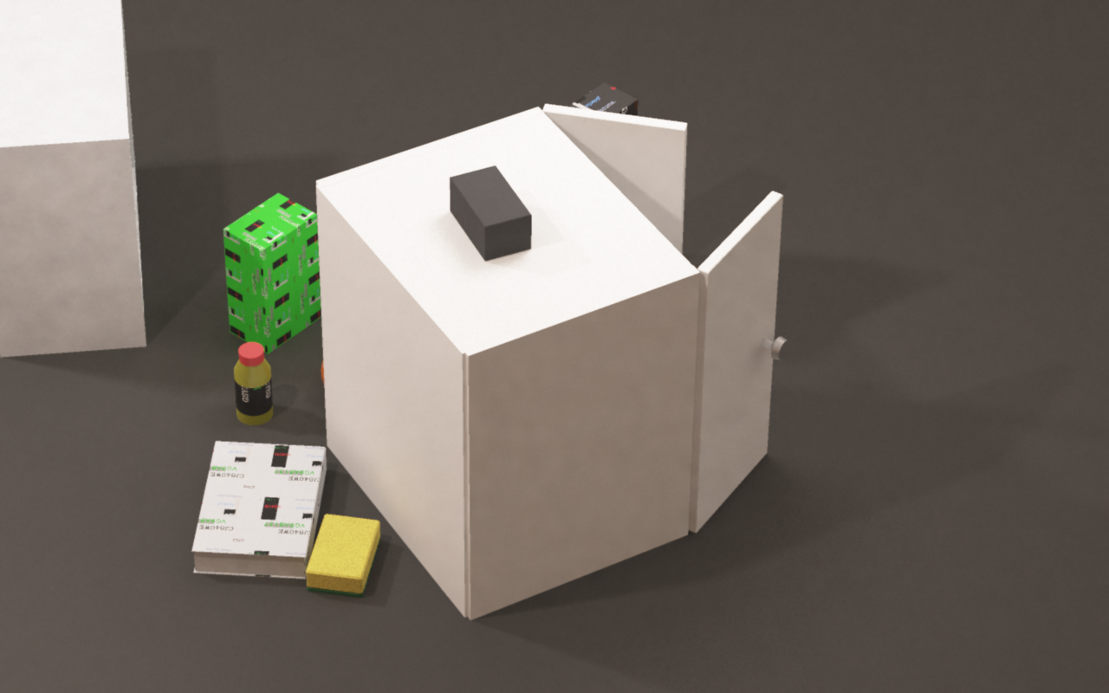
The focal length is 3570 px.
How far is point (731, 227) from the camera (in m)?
4.623
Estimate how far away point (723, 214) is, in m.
4.644
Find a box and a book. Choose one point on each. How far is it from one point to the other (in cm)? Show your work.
Box: pixel (490, 213), depth ≈ 391.9 cm
Book: pixel (260, 510), depth ≈ 414.4 cm
Difference in the image plane ≈ 43.3 cm
Depth difference = 414.4 - 391.9 = 22.5 cm
Total distance = sqrt(difference in the image plane^2 + depth difference^2) = sqrt(43.3^2 + 22.5^2) = 48.8 cm
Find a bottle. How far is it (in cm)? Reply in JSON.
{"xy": [253, 385], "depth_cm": 427.3}
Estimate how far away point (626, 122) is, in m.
4.136
